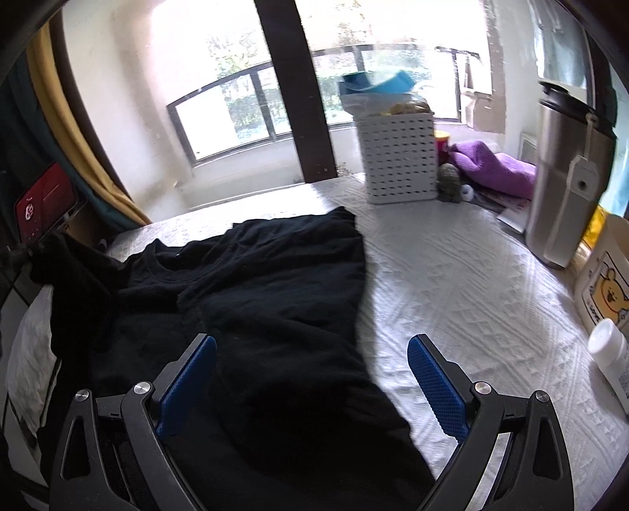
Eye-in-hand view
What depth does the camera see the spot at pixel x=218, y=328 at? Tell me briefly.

Estimated at 0.181 m.

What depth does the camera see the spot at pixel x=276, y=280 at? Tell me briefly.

Estimated at 0.217 m.

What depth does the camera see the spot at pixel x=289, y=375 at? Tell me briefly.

Estimated at 0.119 m.

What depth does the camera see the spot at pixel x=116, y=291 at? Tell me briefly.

Estimated at 0.268 m.

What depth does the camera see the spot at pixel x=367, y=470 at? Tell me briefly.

Estimated at 0.094 m.

